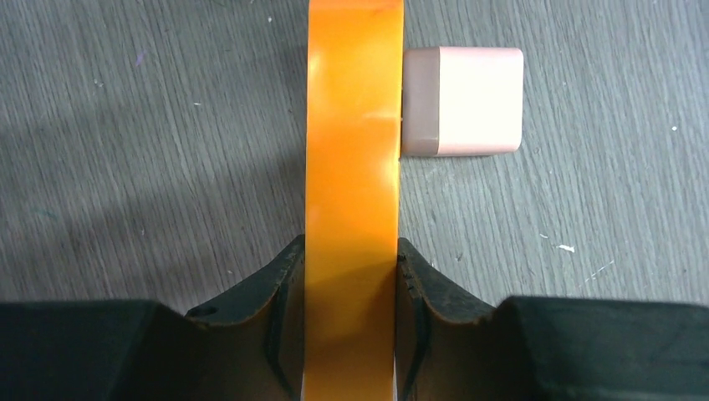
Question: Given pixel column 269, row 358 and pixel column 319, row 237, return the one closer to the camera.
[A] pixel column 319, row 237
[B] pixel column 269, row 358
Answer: [B]

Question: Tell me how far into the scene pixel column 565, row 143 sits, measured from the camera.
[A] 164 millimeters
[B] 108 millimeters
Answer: [A]

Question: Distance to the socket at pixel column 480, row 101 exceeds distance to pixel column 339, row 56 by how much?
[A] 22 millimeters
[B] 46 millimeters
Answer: [A]

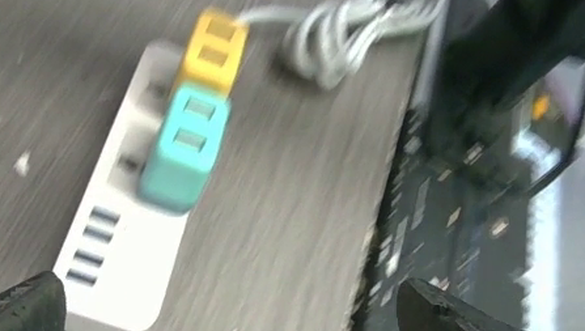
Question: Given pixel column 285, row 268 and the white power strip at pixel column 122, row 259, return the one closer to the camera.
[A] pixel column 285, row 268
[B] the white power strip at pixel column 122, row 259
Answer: [B]

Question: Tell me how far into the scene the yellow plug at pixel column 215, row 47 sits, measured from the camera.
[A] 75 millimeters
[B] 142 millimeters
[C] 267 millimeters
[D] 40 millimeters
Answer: [C]

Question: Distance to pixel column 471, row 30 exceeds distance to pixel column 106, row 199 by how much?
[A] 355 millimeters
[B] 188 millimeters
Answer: [B]

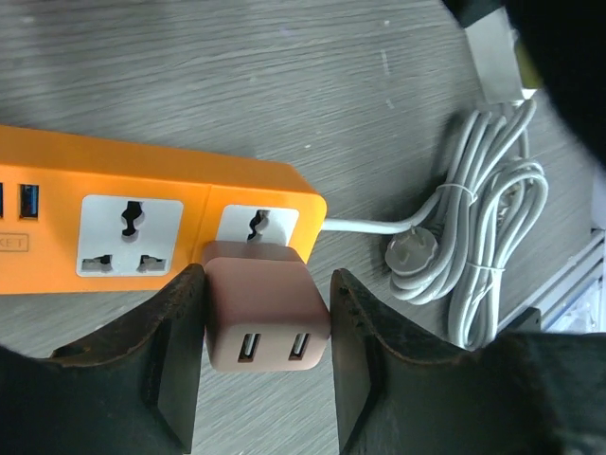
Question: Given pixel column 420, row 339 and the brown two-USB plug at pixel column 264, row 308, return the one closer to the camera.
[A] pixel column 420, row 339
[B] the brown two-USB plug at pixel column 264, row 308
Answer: [A]

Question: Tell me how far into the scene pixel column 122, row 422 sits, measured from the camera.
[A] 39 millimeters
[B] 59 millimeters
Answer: [B]

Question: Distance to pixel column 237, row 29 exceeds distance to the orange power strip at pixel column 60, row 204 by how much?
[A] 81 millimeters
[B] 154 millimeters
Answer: [A]

